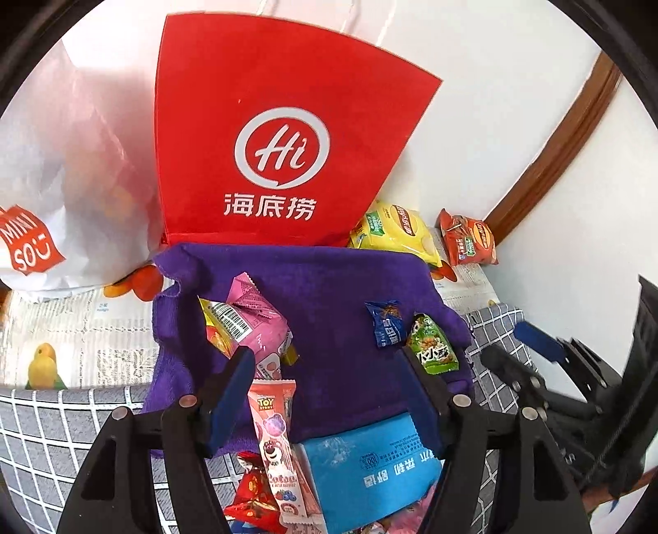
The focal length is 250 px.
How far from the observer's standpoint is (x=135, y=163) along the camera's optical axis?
190mm

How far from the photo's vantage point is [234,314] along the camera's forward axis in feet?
0.613

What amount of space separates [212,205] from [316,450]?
0.237 metres

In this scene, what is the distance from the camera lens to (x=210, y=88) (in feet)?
0.423

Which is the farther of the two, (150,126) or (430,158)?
(430,158)

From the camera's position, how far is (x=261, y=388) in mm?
174

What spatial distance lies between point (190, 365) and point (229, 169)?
0.174 meters

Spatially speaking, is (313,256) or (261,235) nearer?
(261,235)

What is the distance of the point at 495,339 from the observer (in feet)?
1.243

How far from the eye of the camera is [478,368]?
32.2 centimetres

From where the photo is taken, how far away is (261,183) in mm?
222

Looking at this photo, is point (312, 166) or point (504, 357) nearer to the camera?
point (504, 357)

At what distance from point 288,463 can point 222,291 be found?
193 millimetres

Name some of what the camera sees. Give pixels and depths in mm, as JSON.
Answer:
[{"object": "long pink strip", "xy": [274, 436], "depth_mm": 153}, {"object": "pink packet", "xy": [251, 325], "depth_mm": 189}, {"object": "purple towel", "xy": [329, 279], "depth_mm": 321}]

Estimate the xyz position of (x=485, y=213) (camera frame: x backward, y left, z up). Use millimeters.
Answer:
(-538, -416, 185)

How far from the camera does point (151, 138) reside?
0.207 meters

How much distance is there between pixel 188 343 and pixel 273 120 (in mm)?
202

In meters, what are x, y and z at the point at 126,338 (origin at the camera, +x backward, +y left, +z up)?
(-0.200, 0.204, -0.056)
